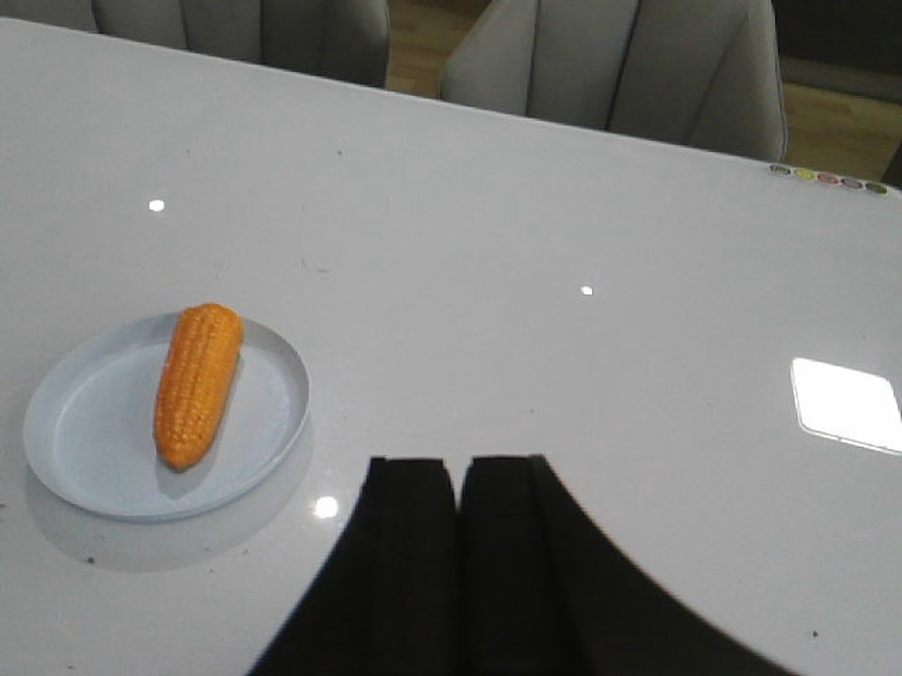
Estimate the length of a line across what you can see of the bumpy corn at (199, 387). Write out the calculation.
Physical size ≈ 4.4 cm
Opposite edges: (162, 377), (227, 395)
Apparent size = √((227 - 162)² + (395 - 377)²) = 67 px
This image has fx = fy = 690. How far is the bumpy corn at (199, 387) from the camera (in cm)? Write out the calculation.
Distance from the camera = focal length × physical size / apparent size = 690 × 4.4 / 67 = 45.3 cm
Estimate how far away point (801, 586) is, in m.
0.439
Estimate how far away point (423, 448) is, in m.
0.494
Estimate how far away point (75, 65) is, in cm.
90.4
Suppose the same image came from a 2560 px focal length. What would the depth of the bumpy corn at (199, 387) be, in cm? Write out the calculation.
Distance from the camera = focal length × physical size / apparent size = 2560 × 4.4 / 67 = 168.1 cm
